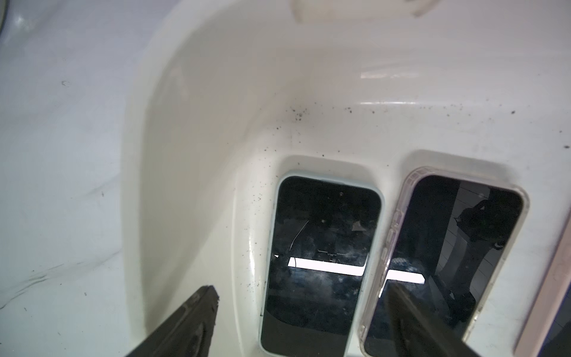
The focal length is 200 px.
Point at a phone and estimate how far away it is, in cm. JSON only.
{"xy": [328, 210], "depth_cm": 14.2}
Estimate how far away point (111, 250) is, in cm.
17.0
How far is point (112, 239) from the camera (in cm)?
16.7
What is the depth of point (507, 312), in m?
0.151
